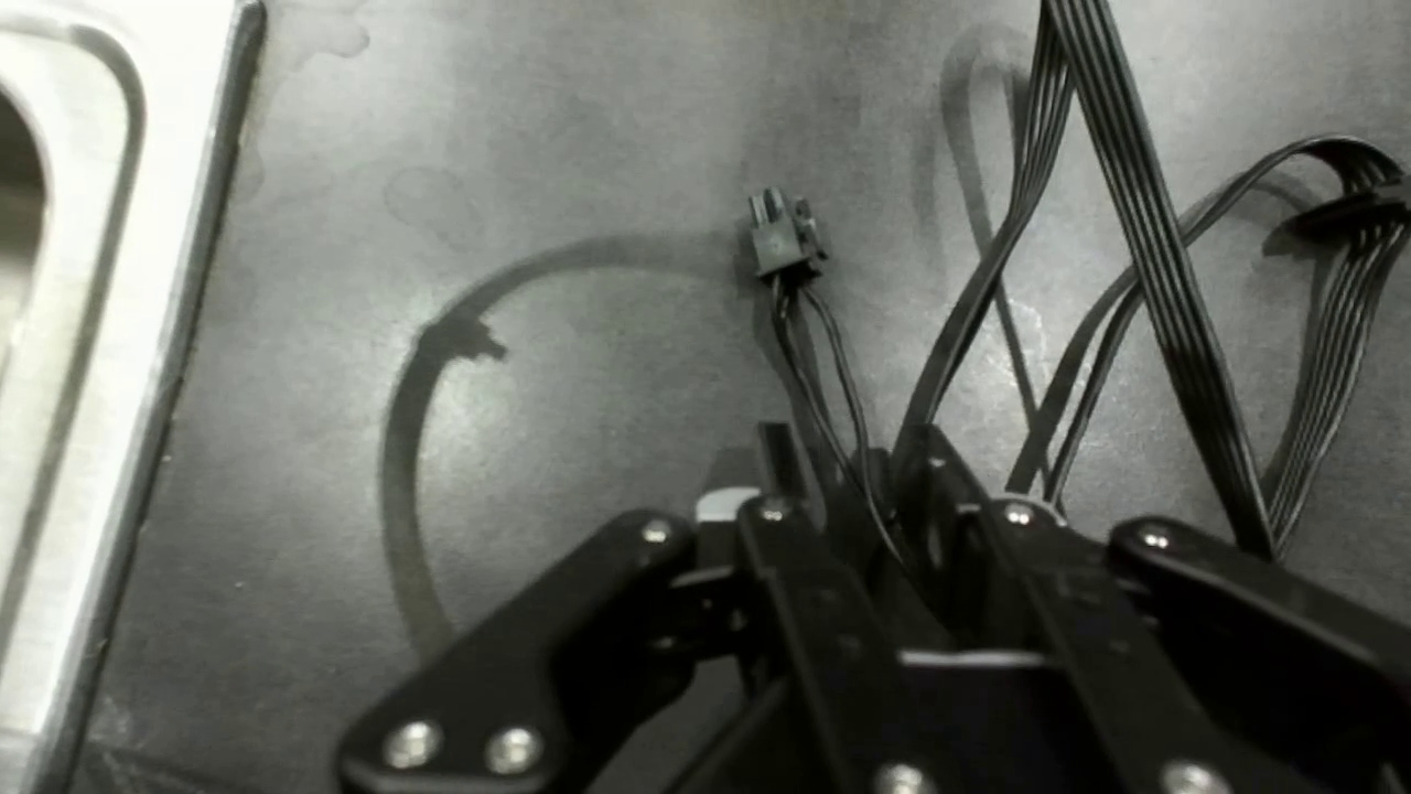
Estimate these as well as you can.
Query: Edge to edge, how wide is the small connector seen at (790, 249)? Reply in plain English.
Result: Just about 1.6 cm.
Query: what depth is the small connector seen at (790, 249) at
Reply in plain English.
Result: 19.0 cm.
